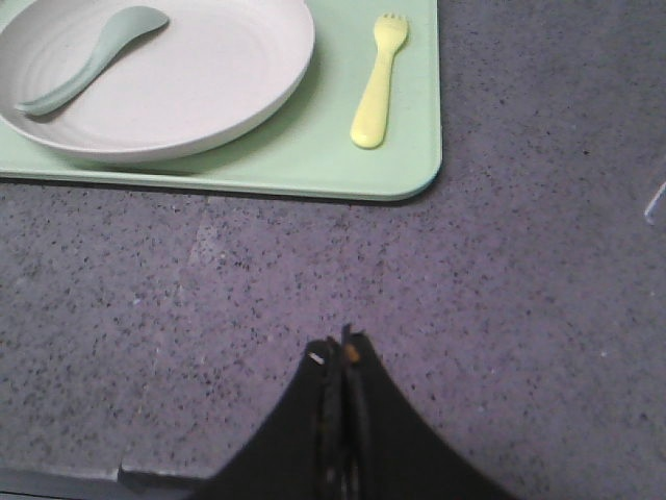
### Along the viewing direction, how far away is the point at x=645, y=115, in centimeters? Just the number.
35.1

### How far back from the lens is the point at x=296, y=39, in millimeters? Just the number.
391

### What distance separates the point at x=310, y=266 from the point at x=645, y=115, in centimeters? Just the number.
25.4

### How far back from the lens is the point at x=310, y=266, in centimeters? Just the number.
28.5

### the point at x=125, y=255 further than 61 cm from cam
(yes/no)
No.

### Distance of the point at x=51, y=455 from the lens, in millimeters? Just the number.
229

